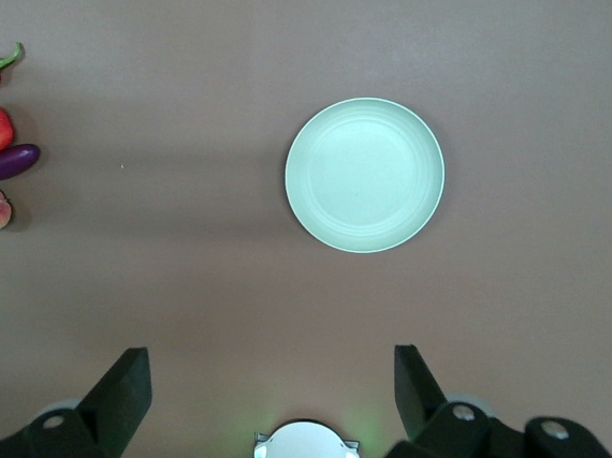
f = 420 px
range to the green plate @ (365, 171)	60 centimeters
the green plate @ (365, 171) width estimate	22 centimeters
